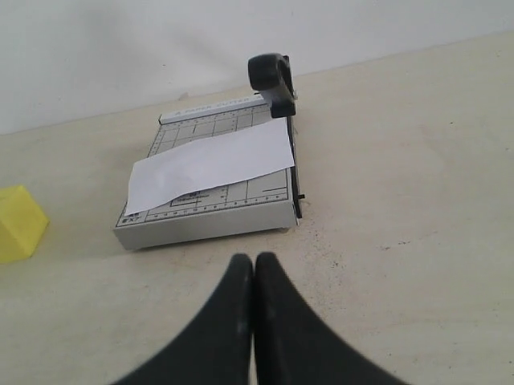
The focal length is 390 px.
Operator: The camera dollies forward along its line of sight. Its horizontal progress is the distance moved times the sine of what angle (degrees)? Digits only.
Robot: 53
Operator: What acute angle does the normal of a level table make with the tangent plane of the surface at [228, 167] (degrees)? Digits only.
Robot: 86
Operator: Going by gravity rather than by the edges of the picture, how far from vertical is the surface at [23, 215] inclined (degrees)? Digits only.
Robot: 2
